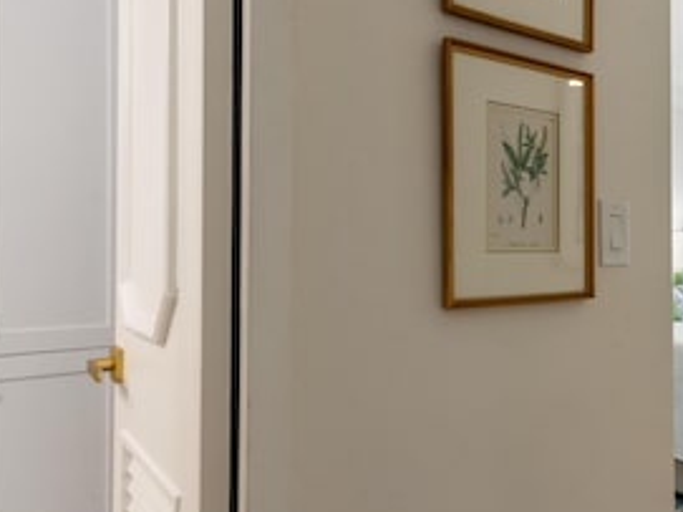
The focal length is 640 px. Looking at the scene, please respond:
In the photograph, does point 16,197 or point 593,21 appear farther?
point 16,197

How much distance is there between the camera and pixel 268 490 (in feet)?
2.75

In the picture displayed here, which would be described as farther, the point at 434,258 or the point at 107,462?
the point at 107,462

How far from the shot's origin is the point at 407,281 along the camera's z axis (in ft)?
3.12

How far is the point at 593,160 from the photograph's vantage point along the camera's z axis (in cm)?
109

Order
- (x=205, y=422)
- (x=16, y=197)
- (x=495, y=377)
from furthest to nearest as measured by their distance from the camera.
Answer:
1. (x=16, y=197)
2. (x=495, y=377)
3. (x=205, y=422)

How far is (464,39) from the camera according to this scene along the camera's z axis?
3.28 feet

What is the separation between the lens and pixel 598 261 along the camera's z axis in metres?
1.12

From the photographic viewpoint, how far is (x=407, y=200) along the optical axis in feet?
3.12

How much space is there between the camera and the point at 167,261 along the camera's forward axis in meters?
0.98

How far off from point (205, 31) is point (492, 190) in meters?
0.45

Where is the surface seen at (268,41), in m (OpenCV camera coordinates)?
(-0.07, -0.26, 0.85)

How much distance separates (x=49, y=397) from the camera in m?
1.91

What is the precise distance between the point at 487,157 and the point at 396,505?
21.4 inches

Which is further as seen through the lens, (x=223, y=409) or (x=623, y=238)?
(x=623, y=238)

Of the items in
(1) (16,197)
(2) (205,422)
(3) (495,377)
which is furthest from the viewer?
(1) (16,197)

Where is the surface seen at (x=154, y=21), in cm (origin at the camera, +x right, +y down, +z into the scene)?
(-26, -36, 112)

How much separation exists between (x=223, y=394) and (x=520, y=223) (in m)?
0.52

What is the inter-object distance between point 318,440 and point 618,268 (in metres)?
0.65

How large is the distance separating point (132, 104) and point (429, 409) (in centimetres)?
80

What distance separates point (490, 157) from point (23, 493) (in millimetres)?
1521

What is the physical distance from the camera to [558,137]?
105 cm

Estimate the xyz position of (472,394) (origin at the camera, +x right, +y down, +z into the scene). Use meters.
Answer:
(0.21, 0.22, 1.00)
